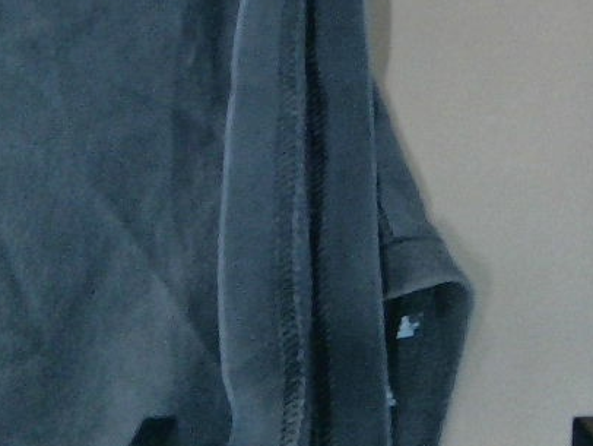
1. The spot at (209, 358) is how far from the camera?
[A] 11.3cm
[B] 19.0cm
[B]
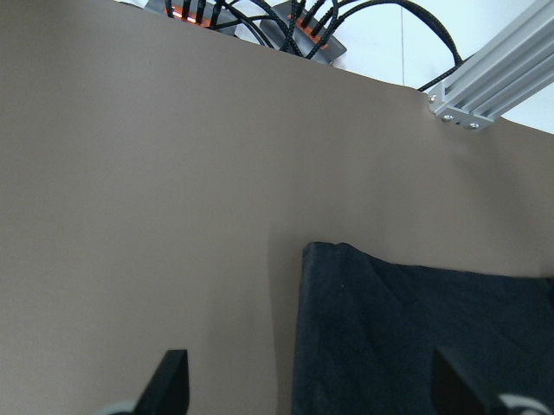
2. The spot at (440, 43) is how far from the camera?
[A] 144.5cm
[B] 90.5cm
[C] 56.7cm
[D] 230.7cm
[C]
